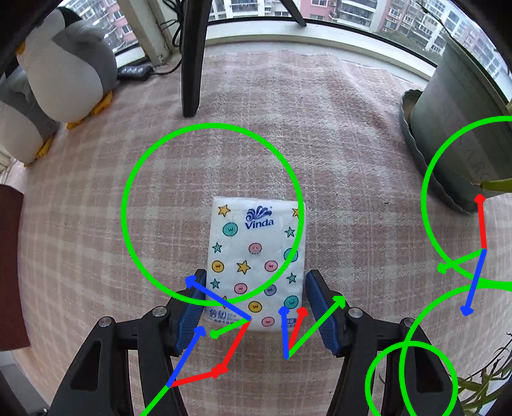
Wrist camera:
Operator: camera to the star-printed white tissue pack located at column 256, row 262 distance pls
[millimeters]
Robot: 101
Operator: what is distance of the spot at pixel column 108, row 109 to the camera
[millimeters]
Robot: 170
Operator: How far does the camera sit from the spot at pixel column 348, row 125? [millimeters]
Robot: 145
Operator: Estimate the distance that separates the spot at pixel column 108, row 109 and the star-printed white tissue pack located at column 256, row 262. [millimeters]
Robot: 264
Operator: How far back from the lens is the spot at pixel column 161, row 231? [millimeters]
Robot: 136
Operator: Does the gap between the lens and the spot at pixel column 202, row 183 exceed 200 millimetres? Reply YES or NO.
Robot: NO
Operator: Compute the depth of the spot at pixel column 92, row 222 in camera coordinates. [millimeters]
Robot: 142
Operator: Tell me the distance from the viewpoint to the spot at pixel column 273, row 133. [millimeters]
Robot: 146
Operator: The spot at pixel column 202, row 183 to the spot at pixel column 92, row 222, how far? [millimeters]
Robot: 121
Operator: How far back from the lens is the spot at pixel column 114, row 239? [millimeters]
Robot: 137
